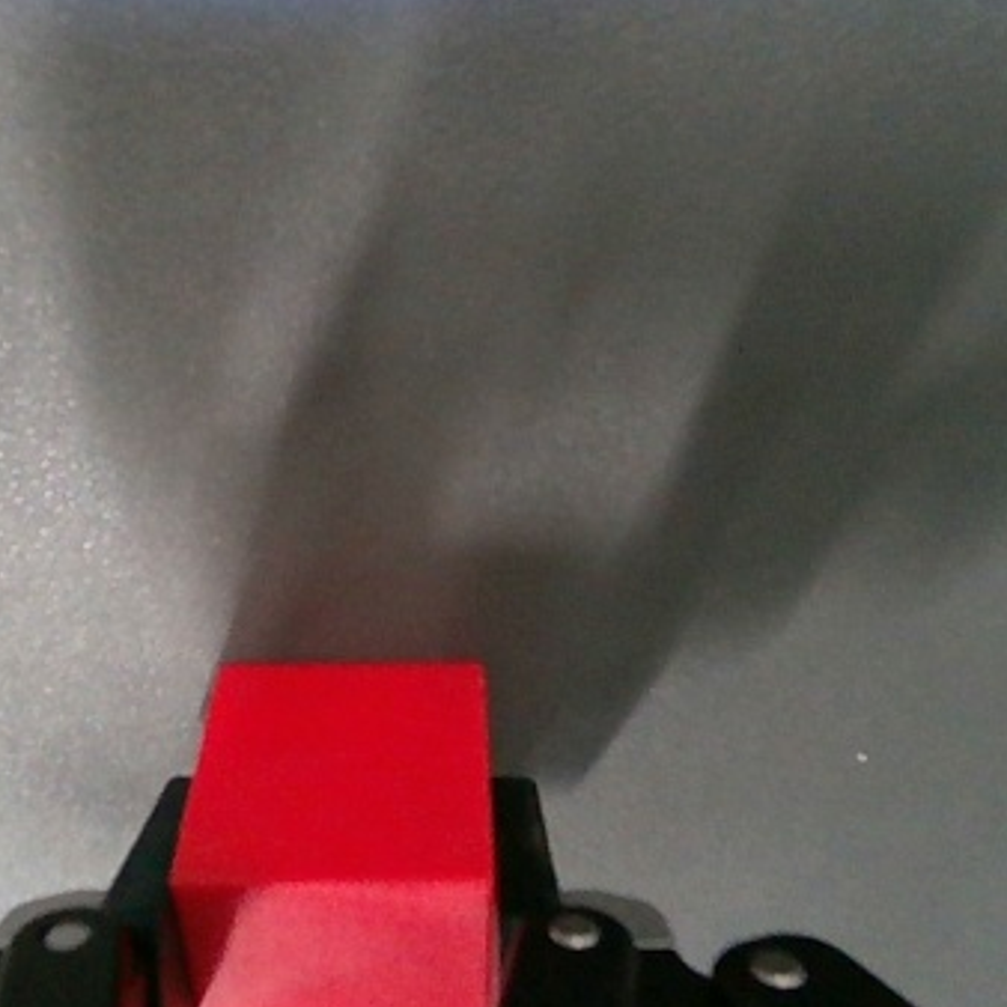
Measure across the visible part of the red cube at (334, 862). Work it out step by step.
Actual span ≈ 3.5 cm
Opposite edges: (171, 862), (496, 862)
Apparent span = 496 - 171 = 325 px
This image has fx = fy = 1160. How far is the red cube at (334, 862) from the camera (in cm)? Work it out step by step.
Depth = focal length × actual span / apparent span = 1160 × 3.5 / 325 = 12.5 cm
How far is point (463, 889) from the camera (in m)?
0.123
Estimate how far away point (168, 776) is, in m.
0.163
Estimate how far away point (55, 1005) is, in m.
0.103
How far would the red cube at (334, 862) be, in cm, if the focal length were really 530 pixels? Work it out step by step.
Depth = focal length × actual span / apparent span = 530 × 3.5 / 325 = 5.7 cm
